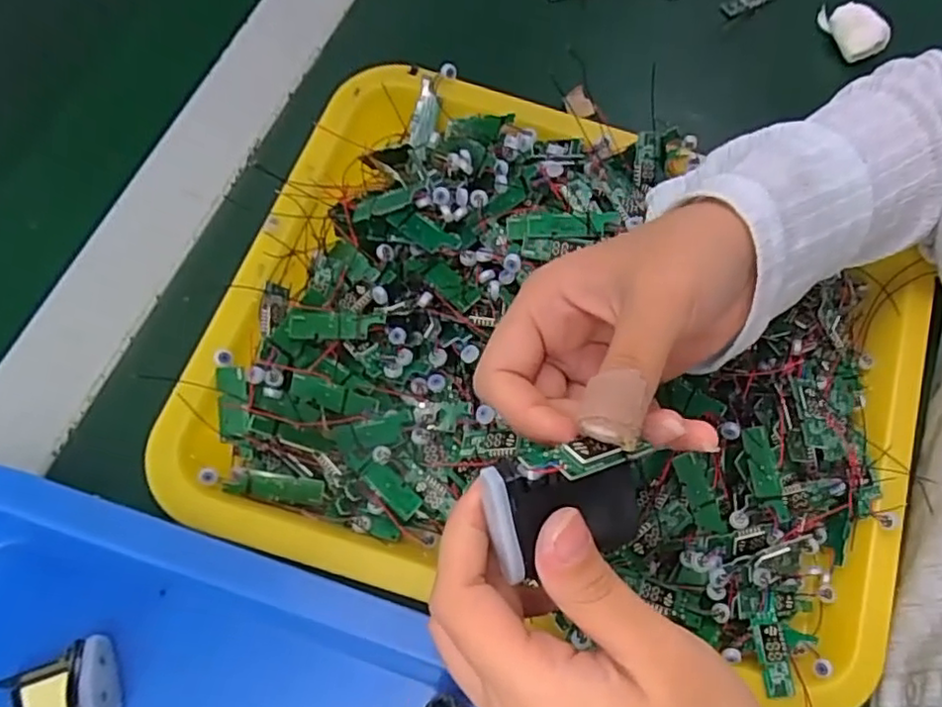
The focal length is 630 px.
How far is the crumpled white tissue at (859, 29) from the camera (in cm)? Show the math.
Edges: (839, 5), (877, 57)
True span ≈ 4.2 cm
Apparent span = √((877 - 839)² + (57 - 5)²) = 64 px
Distance = focal length · true span / apparent span = 630 · 4.2 / 64 = 41.3 cm
